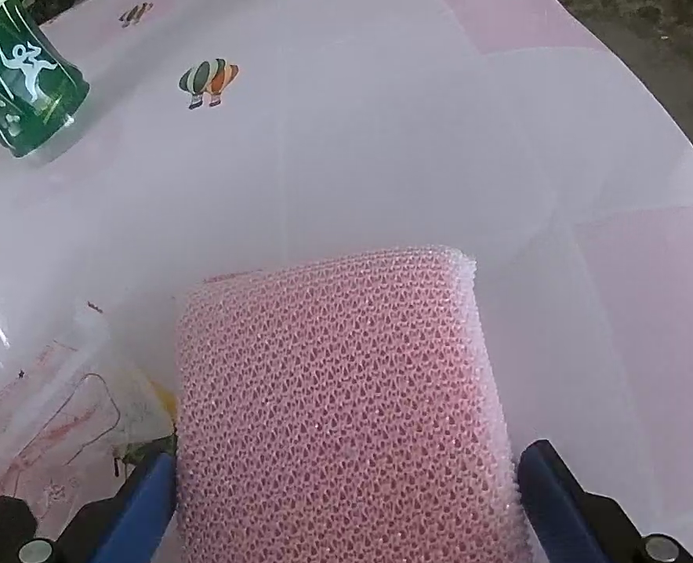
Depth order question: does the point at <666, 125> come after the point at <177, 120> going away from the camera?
No
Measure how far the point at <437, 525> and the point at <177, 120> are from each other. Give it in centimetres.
Roughly 23 cm
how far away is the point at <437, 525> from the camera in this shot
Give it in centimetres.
Roughly 9 cm
